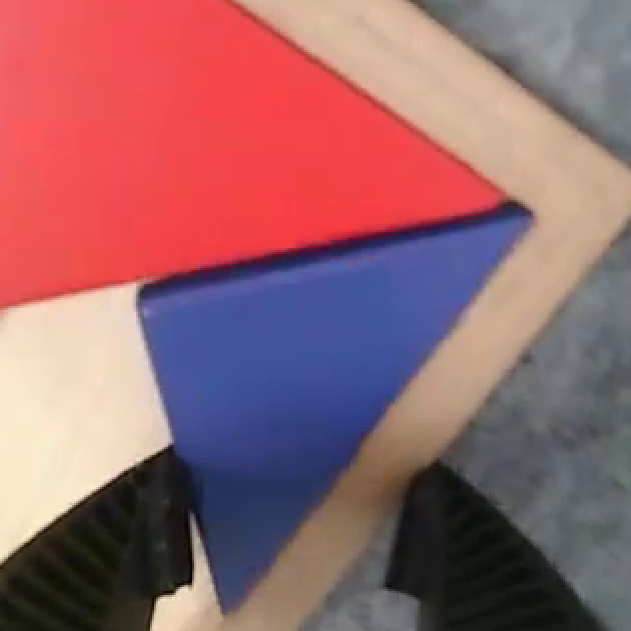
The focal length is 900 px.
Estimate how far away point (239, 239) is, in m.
0.112
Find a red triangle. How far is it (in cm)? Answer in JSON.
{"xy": [107, 105], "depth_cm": 10.6}
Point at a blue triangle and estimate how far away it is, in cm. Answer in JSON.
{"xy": [305, 347], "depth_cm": 11.6}
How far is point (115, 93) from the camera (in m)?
0.105
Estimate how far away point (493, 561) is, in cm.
10.4
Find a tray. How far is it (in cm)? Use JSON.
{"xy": [575, 201], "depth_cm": 11.2}
